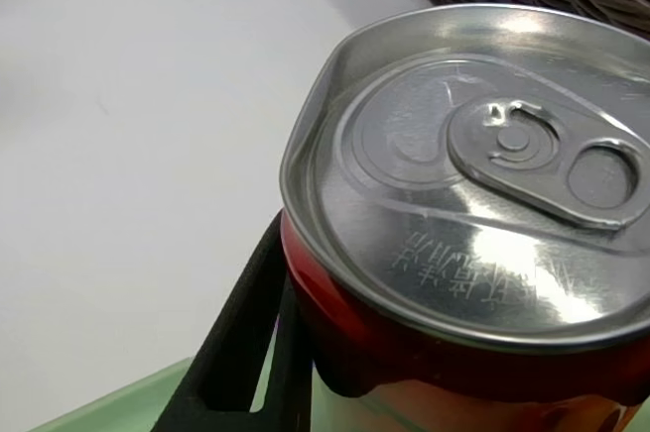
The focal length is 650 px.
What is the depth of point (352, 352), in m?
0.089
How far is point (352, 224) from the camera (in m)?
0.088
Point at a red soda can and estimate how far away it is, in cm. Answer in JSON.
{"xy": [512, 277], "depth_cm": 8.2}
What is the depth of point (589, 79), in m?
0.108
